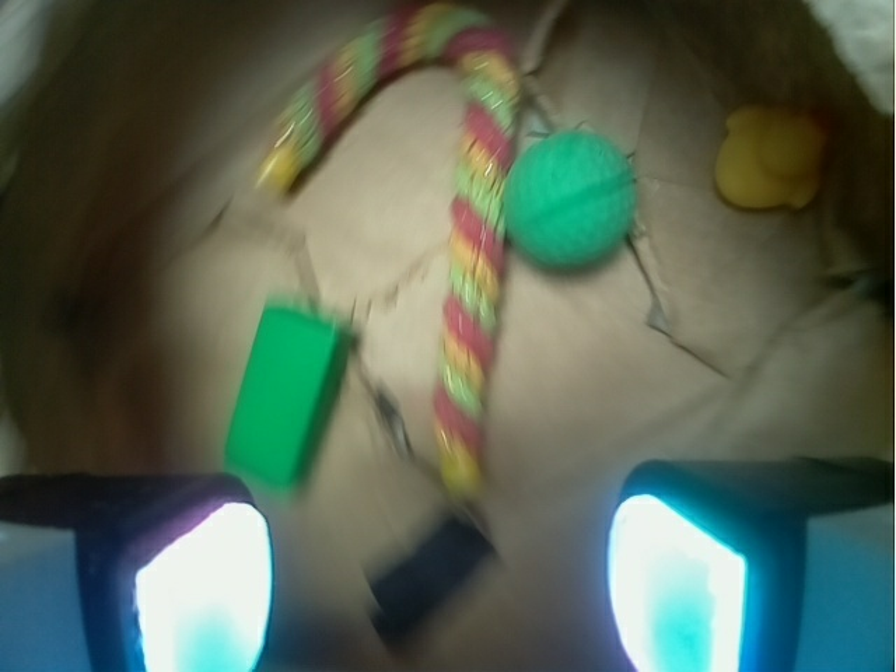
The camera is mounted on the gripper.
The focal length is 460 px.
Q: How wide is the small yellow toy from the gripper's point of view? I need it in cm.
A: 3.0
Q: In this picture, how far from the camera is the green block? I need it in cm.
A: 16.5
